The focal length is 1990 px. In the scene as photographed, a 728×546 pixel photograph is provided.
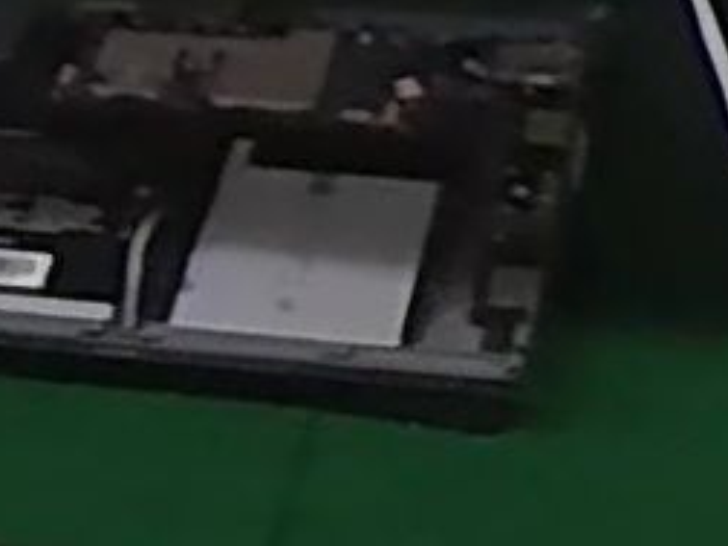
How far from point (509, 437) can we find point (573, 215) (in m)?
0.083

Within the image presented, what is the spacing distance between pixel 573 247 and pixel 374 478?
0.340 feet

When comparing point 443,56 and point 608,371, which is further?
point 443,56

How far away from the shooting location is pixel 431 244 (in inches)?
25.09

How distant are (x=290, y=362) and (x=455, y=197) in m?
0.078

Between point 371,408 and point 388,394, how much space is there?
0.033ft

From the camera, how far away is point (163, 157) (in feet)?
2.225

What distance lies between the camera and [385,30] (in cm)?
70.8

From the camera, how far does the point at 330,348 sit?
2.040ft

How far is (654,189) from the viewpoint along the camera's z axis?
651 millimetres

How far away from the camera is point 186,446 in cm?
61.8

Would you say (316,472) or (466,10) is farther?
(466,10)

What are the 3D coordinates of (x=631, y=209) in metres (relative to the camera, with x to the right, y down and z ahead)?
(0.088, -0.021, 0.651)

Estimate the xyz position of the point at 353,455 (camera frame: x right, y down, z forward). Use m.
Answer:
(-0.003, 0.056, 0.611)

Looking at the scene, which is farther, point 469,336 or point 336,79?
point 336,79

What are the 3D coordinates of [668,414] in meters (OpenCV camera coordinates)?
(0.093, 0.043, 0.601)

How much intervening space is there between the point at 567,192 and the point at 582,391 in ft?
0.242

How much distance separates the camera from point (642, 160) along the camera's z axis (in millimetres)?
660

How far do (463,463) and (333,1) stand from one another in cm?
19.6

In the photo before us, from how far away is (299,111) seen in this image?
68.7 centimetres

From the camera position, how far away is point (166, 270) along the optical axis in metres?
0.639
